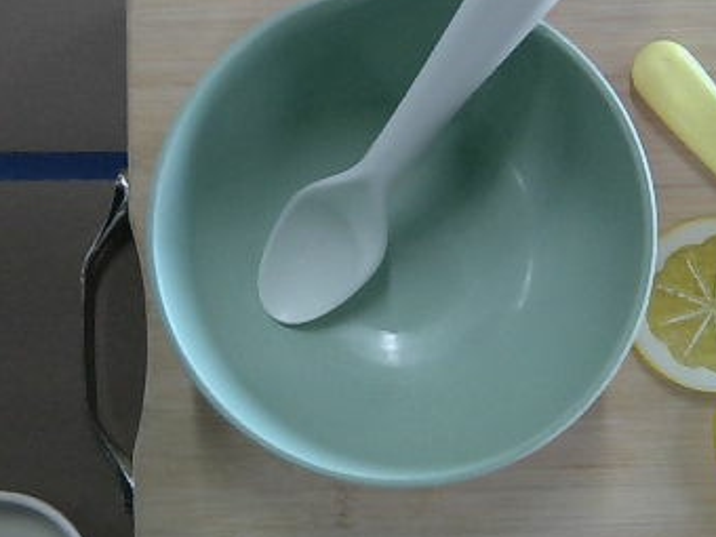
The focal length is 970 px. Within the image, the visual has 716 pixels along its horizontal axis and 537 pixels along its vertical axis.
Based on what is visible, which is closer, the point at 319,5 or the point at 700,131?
the point at 319,5

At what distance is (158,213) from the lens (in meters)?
0.27

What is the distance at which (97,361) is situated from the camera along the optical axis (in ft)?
1.13

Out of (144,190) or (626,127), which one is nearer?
(626,127)

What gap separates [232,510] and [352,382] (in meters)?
0.07

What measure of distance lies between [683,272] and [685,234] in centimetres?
1.3

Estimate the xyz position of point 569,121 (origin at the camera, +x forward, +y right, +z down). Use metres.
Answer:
(0.274, 0.059, -0.041)

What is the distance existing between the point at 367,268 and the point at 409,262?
2.0 cm

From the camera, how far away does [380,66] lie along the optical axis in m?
0.29

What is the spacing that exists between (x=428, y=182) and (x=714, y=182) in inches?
3.96

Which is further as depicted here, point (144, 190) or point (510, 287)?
point (144, 190)

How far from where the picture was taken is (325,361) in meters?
0.30

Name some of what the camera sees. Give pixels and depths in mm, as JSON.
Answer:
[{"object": "bowl", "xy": [500, 346], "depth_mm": 293}]

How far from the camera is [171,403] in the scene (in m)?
0.33

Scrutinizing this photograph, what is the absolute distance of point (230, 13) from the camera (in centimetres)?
33.3

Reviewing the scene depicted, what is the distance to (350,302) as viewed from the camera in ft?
1.01

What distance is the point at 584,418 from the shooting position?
0.33 metres

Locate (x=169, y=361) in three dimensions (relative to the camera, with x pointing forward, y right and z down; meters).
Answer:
(0.330, -0.064, 0.032)
